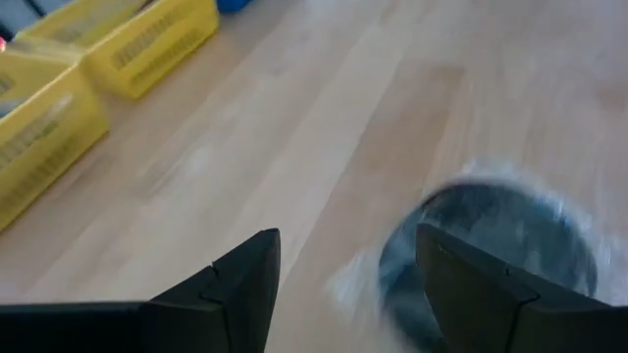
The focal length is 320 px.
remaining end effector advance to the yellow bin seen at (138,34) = 0.185 m.
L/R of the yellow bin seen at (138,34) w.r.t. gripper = Left.
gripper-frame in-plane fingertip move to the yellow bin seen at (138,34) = Left by 0.155 m, up by 0.080 m.
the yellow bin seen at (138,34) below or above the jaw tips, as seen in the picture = Above.
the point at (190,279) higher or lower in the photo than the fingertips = Lower.
